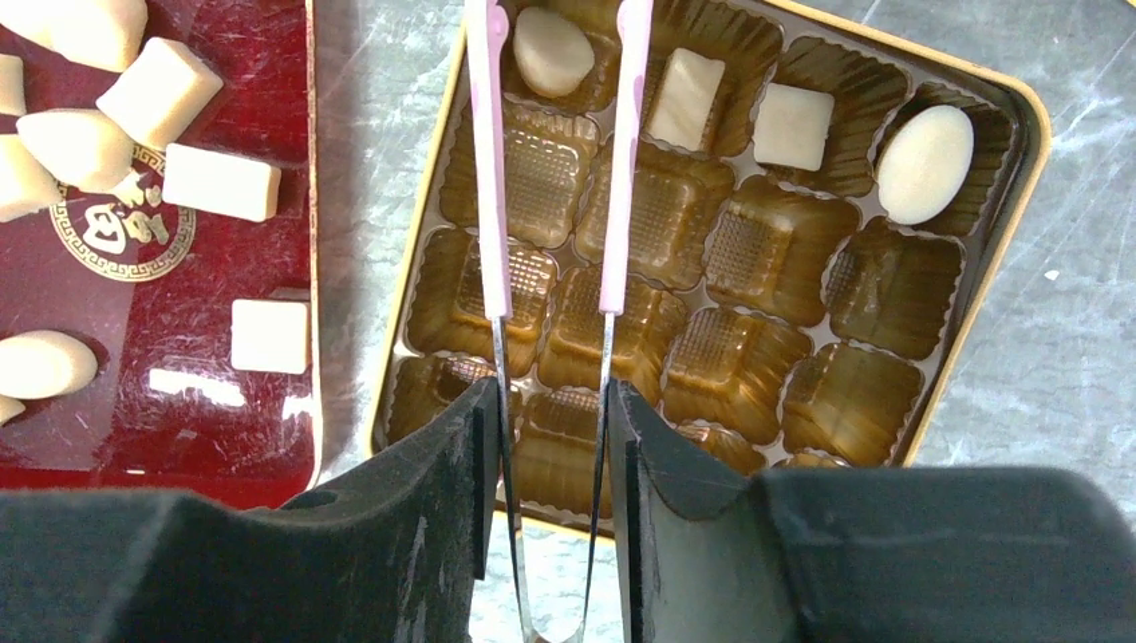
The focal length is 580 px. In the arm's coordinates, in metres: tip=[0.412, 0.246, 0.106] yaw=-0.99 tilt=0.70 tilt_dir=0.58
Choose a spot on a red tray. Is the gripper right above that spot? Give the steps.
Red tray: at (182, 422)
Where the gripper would land: (565, 331)
Error right in the image ≈ -0.161 m
Error up in the image ≈ -0.040 m
Image right, in the arm's axes = (cos(yaw), sin(yaw)) = (cos(-0.99), sin(-0.99)) = (0.549, -0.836)
Image up, in the arm's axes = (-sin(yaw), cos(yaw)) = (0.836, 0.549)
Move = error right × image right + error up × image up = -0.161 × (0.549, -0.836) + (-0.040) × (0.836, 0.549) = (-0.122, 0.113) m
Goal = tip + move = (0.412, 0.246) + (-0.122, 0.113) = (0.290, 0.359) m
Distance to move = √((-0.122)² + 0.113²) = 0.166 m
Lined up (within 0.02 m)? 0.166 ≥ 0.02, so no
